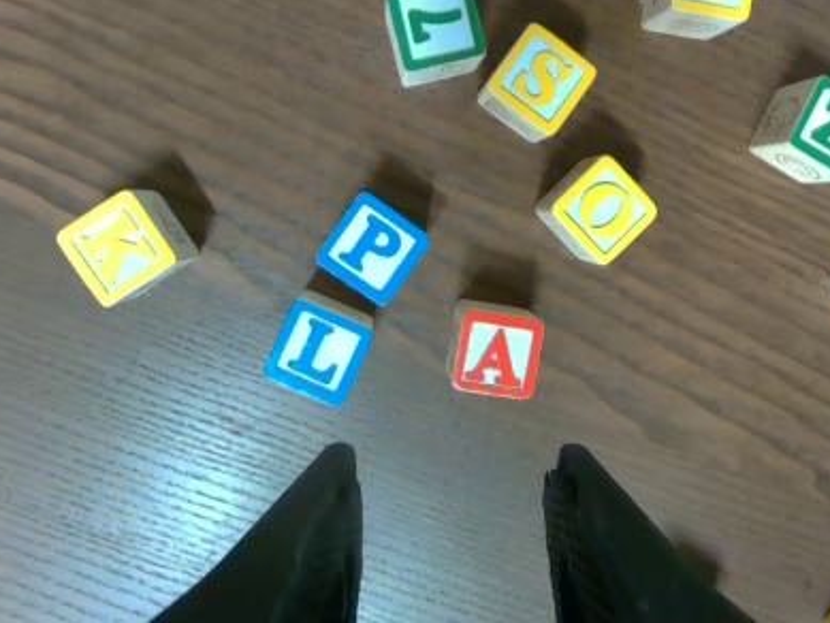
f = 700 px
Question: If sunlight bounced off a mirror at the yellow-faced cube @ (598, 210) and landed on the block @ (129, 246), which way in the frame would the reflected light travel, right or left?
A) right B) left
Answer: B)

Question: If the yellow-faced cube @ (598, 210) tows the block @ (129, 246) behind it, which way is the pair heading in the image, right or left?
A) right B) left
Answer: A)

